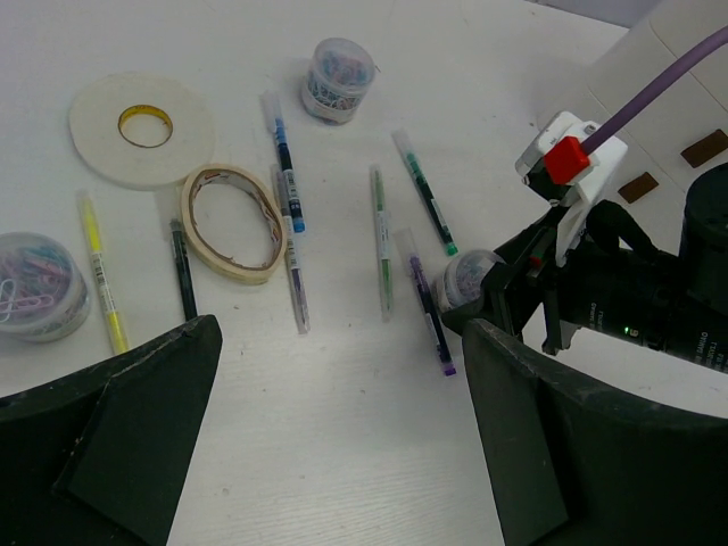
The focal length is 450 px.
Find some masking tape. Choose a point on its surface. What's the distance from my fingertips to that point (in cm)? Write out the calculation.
Where the fingertips would meet: at (339, 327), depth ≈ 14.9 cm
Masking tape: at (216, 173), depth ≈ 36.9 cm
Forward = object depth − fingertip depth = 36.9 − 14.9 = 22.0 cm
Right of the fingertips ≈ -11.0 cm
Down from the fingertips ≈ -10.3 cm
Total distance = √(forward² + right² + down²) = √(22.0² + (-11.0)² + (-10.3)²) = 26.7 cm
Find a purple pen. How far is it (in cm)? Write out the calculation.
Pixel: (403, 238)
Opposite edges: (401, 230), (449, 375)
Apparent span = √((449 − 401)² + (375 − 230)²) = 153 px
Real span ≈ 14.1 cm
Depth = focal length × real span / apparent span = 450 × 14.1 / 153 = 41.5 cm
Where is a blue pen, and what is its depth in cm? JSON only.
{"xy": [271, 105], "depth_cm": 42.1}
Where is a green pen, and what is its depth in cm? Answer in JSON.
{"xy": [375, 173], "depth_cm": 43.7}
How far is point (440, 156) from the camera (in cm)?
47.7
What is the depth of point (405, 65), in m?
0.50
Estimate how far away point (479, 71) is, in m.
0.55
